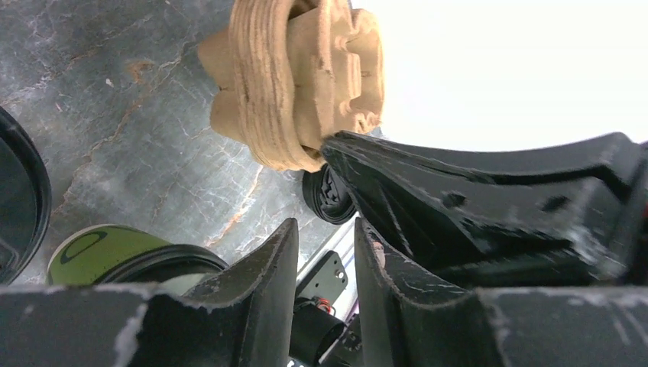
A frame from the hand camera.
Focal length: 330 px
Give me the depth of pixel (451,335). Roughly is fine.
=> about 4 cm
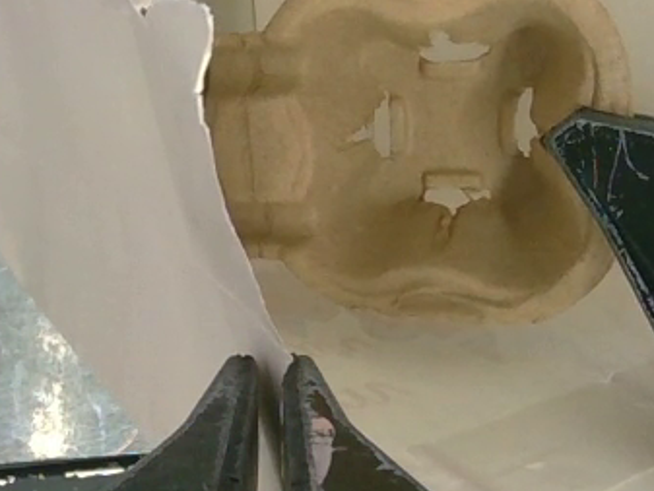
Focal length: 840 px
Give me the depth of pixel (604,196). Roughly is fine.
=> about 22 cm
